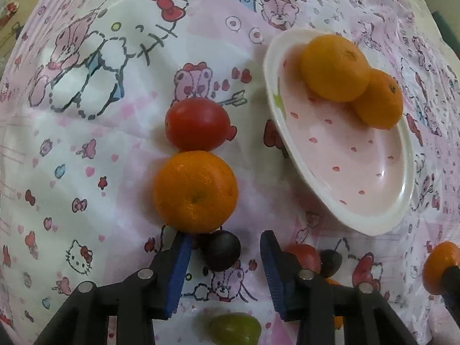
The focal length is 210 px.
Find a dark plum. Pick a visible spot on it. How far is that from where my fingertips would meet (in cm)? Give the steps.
Where the fingertips would meet: at (224, 236), depth ≈ 13.1 cm
Dark plum: at (222, 250), depth ≈ 11.0 cm
Forward = object depth - fingertip depth = 11.0 - 13.1 = -2.1 cm
Right of the fingertips ≈ -0.1 cm
Down from the fingertips ≈ 0.3 cm
Distance = √(forward² + right² + down²) = √((-2.1)² + (-0.1)² + 0.3²) = 2.1 cm
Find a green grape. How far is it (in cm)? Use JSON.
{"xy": [235, 333], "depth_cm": 9.8}
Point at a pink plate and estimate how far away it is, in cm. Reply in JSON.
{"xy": [358, 168], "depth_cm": 16.3}
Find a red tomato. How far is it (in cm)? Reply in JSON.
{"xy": [194, 123], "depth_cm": 10.4}
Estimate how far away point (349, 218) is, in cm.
12.4
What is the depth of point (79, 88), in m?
0.094
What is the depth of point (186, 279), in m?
0.113
